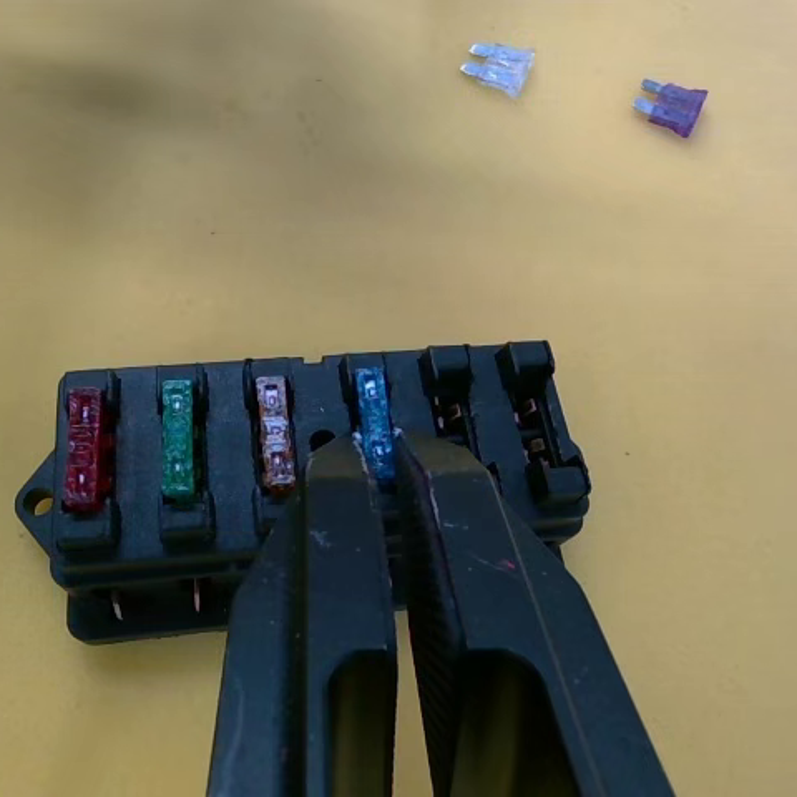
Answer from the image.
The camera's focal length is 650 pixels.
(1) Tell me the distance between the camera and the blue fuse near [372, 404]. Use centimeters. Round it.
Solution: 11 cm
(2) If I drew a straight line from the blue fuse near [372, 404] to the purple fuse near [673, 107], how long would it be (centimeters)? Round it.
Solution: 14 cm
